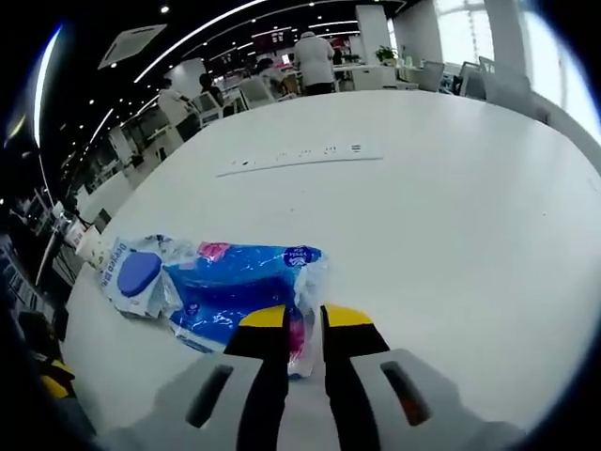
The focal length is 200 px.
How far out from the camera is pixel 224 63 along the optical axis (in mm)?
2319

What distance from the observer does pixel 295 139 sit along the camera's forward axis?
37.6 centimetres

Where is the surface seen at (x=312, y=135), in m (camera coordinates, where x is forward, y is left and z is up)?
(0.371, -0.017, 0.174)

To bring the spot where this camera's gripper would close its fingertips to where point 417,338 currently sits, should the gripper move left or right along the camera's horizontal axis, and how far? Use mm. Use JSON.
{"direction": "right", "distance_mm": 66}

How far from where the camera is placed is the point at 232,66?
2364 mm

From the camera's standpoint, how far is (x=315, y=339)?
12.2 centimetres

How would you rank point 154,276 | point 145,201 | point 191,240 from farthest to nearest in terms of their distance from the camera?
1. point 145,201
2. point 191,240
3. point 154,276

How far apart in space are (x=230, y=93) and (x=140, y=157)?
3.449 metres

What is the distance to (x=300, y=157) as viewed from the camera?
313 millimetres

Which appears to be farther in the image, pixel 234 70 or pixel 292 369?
pixel 234 70

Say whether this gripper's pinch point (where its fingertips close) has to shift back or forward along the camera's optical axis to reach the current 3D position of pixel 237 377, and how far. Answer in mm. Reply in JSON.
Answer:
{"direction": "back", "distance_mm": 79}

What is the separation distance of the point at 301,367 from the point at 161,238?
26.0 centimetres

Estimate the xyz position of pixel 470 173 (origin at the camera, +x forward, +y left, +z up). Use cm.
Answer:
(19.9, -23.4, 6.9)

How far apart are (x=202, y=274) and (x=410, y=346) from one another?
16.1cm

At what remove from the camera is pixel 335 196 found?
22.4 cm

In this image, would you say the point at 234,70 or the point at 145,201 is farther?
the point at 234,70

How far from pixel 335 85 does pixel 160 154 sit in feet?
13.922

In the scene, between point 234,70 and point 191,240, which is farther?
point 234,70

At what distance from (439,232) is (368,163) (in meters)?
0.145

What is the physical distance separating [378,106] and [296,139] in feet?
0.937

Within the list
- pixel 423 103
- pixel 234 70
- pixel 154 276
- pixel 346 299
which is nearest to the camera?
pixel 346 299

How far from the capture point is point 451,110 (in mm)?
395

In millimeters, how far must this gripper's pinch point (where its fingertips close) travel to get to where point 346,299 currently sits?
24

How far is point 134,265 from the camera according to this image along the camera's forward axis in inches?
8.08

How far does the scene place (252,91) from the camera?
1.876m

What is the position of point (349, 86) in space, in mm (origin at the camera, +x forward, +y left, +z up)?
(2445, -696, 2055)

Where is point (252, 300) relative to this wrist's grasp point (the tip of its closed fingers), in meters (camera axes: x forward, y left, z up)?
(0.002, 0.048, 0.001)
